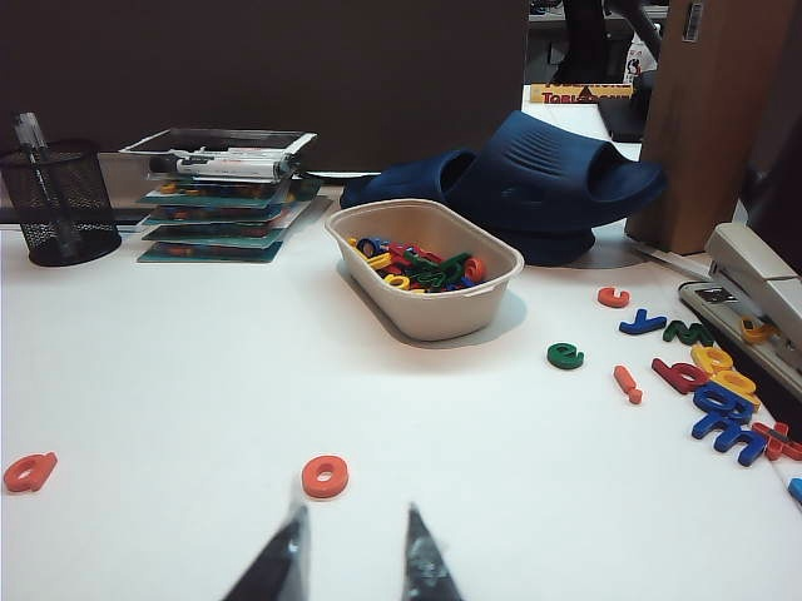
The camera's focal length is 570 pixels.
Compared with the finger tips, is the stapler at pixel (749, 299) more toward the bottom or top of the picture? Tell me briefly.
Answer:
The stapler at pixel (749, 299) is closer to the top edge than the finger tips.
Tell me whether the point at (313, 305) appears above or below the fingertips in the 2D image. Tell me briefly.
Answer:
The point at (313, 305) appears above the fingertips in the 2D image.
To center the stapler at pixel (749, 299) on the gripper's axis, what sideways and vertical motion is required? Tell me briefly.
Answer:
Move 9.5in to the right and 5.0in down.
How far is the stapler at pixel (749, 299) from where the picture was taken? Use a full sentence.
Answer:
The camera is separated from the stapler at pixel (749, 299) by 15.7in.
